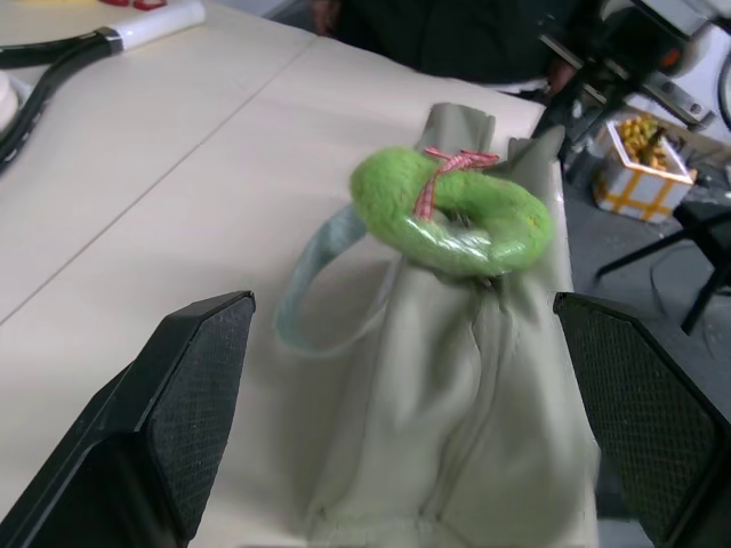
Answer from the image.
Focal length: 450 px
lens-to-point (227, 341) distance:
8.5 cm
point (158, 40) camera distance:
58.8 cm
camera-to-point (663, 530) distance:
6.6 cm
estimated 3D distance, point (158, 40) to point (208, 118):
21.4 cm
closer: point (208, 118) or point (247, 325):
Point (247, 325)
